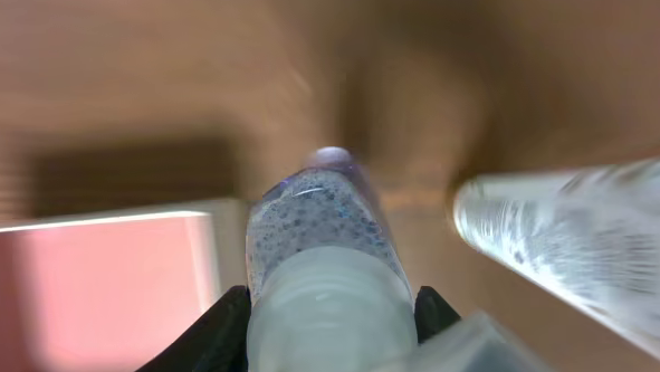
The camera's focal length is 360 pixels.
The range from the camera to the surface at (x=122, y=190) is 300 mm.
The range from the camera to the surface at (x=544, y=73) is 291 mm.
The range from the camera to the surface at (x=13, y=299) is 287 mm.
